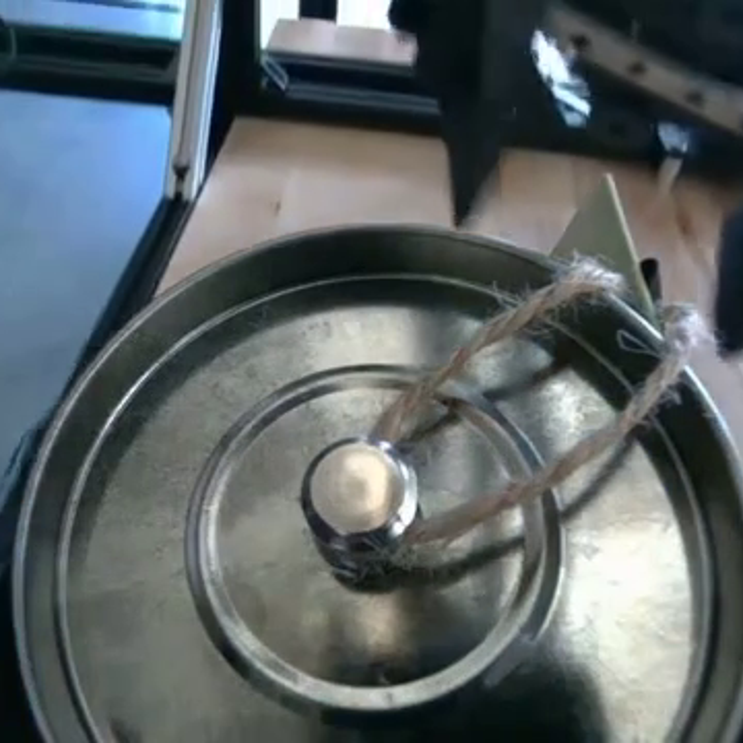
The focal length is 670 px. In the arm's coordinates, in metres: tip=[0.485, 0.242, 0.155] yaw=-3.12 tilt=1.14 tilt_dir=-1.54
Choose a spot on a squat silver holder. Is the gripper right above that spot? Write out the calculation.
Squat silver holder: pixel (362, 496)
Where the gripper would land: (378, 485)
Error right in the image ≈ -0.005 m
Error up in the image ≈ -0.023 m
Image right, in the arm's axes = (cos(yaw), sin(yaw)) = (cos(-3.12), sin(-3.12)) = (-1.000, -0.022)
Image up, in the arm's axes = (-sin(yaw), cos(yaw)) = (0.022, -1.000)
Move = error right · image right + error up · image up = -0.005 · (-1.000, -0.022) + (-0.023) · (0.022, -1.000) = (0.004, 0.023) m
Target = tip + move = (0.485, 0.242) + (0.004, 0.023) = (0.489, 0.265) m
Length of the move = √(0.004² + 0.023²) = 0.023 m
Lined up (within 0.02 m)? 0.023 ≥ 0.02, so no
